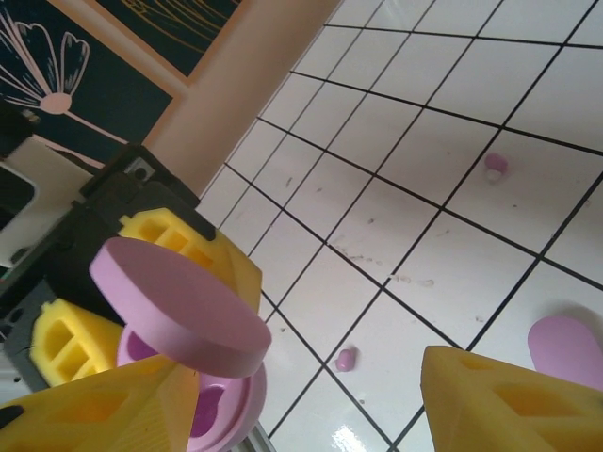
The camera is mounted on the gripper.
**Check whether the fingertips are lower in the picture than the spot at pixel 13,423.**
no

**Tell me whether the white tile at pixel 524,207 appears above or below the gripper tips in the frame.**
above

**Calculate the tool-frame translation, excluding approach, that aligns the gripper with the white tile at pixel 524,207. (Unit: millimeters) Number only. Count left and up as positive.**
(-194, -55)

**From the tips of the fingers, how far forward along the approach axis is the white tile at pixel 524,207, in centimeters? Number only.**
23.3

